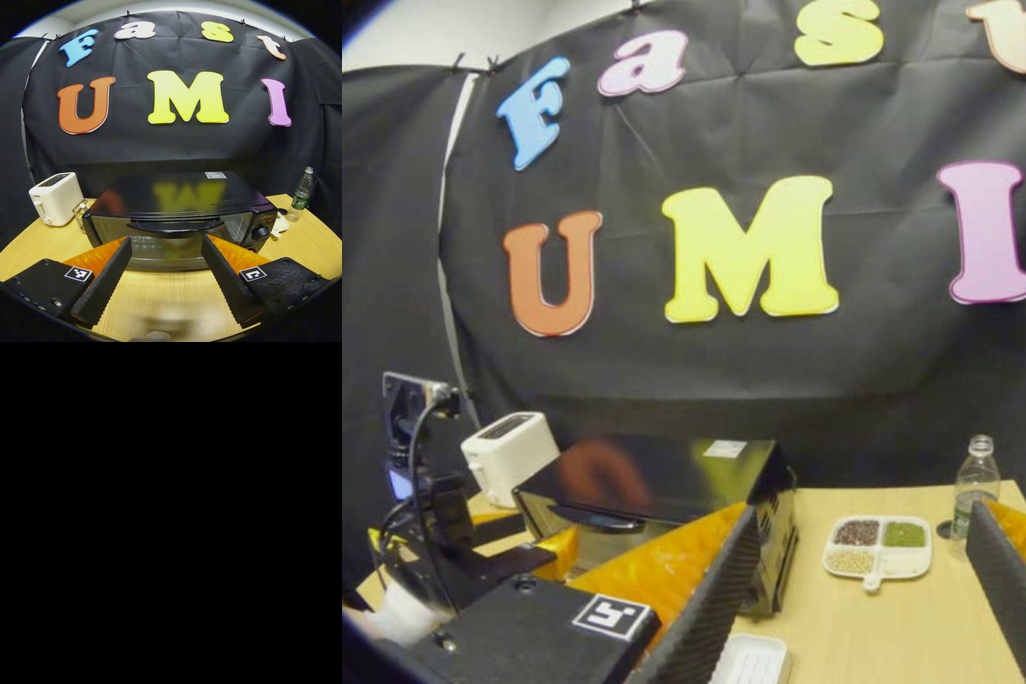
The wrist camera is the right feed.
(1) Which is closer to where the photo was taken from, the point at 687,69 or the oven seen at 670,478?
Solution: The oven seen at 670,478.
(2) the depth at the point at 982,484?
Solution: About 40.9 cm.
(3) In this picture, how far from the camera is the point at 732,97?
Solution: About 77.1 cm.
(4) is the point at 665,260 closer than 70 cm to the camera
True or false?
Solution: False.
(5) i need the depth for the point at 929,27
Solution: About 55.3 cm.
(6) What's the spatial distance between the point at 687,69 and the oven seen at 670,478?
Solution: About 92.9 cm.
